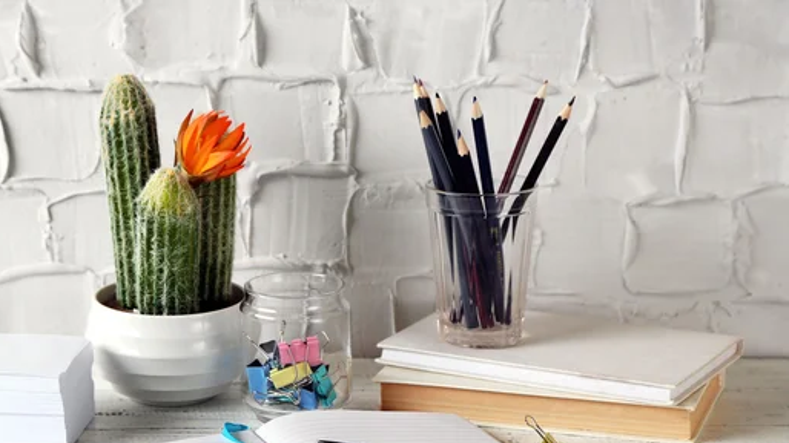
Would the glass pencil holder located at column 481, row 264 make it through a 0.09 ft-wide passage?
no
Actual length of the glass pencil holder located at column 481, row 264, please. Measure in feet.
Looks like 0.4 ft.
